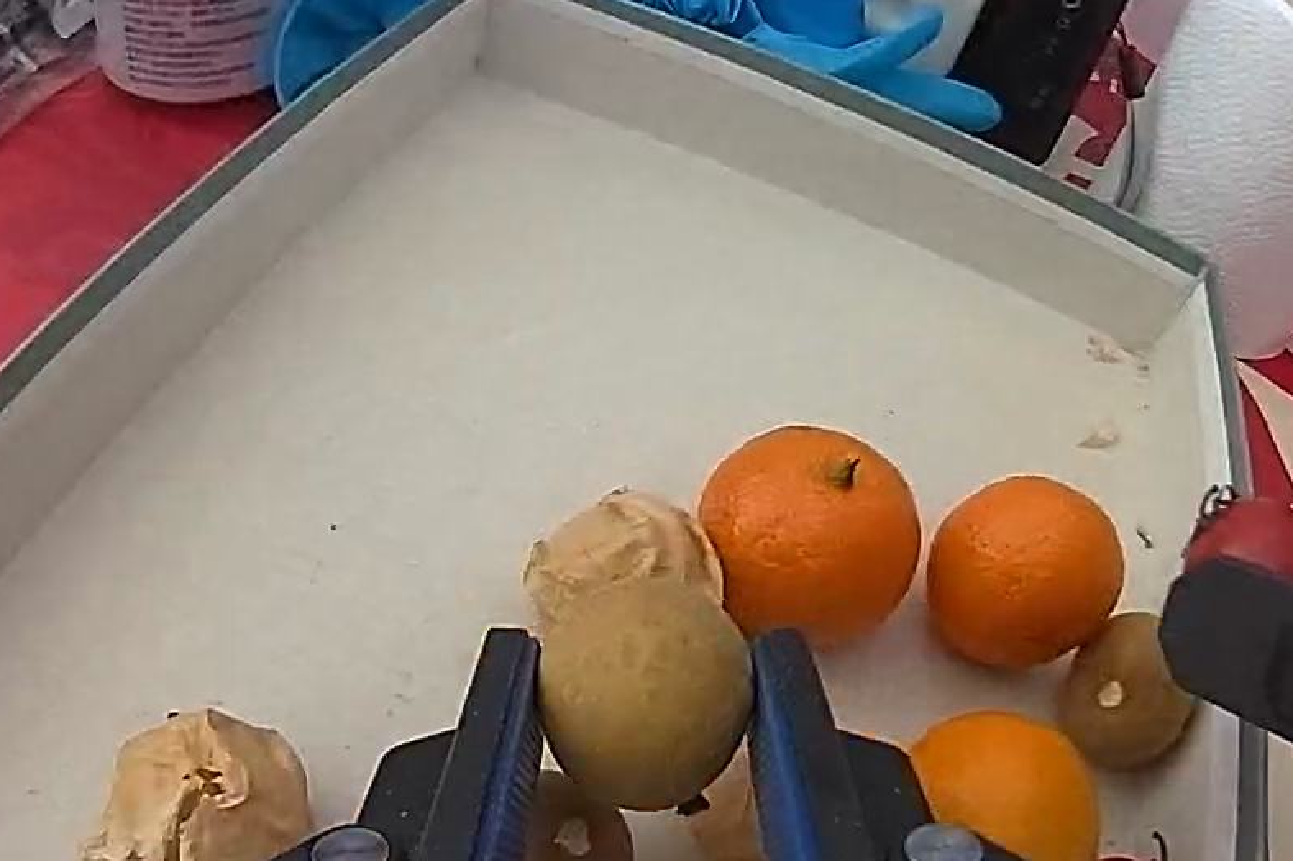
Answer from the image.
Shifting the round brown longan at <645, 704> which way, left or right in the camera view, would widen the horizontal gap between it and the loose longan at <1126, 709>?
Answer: left
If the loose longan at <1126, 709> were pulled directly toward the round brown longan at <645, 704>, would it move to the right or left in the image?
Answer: left
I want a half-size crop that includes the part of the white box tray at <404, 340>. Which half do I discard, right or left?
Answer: right
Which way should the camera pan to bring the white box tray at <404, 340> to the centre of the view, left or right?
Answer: left
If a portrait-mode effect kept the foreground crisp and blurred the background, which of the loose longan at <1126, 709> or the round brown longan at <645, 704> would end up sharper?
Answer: the round brown longan
